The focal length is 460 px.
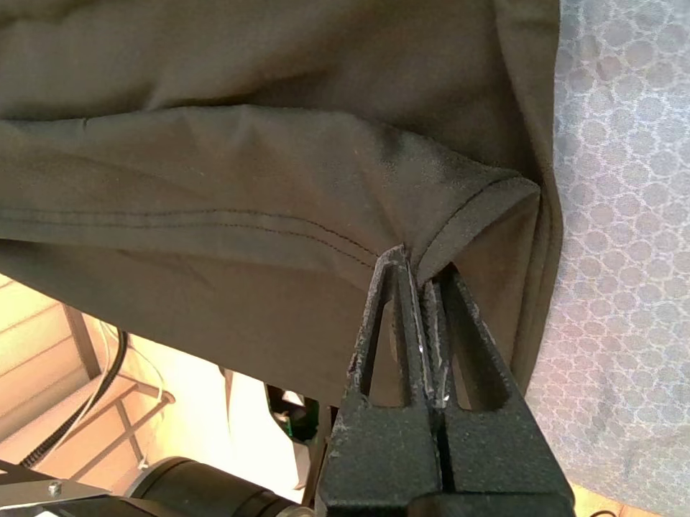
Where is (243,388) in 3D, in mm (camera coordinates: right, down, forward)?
(-190, 245, 889)

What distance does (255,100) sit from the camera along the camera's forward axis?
0.170 meters

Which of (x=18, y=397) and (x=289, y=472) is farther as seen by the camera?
(x=18, y=397)

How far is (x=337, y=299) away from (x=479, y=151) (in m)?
0.086

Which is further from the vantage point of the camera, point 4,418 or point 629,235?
point 4,418

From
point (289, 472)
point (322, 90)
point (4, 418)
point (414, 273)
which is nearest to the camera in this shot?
point (414, 273)

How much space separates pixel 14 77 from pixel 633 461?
32.2 centimetres

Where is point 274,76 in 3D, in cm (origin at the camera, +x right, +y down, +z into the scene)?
(-2.4, -6.3, 16.3)

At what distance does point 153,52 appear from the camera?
0.187 metres

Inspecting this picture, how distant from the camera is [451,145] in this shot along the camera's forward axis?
0.488 feet

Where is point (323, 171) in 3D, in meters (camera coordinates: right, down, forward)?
(-0.007, -0.029, 0.154)

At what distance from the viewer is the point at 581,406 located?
17.9 cm

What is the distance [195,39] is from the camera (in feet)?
0.596

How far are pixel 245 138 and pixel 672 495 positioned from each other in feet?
0.728

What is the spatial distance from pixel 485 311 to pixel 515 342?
2.0 centimetres

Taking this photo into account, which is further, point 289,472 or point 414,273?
point 289,472

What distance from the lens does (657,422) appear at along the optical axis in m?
0.161

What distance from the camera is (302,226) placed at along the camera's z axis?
0.586ft

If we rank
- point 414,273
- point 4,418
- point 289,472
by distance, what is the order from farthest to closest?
1. point 4,418
2. point 289,472
3. point 414,273

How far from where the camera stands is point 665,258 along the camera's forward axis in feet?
0.450

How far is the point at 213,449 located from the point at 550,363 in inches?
60.59

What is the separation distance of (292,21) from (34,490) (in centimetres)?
51.1

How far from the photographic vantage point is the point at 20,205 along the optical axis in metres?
0.262
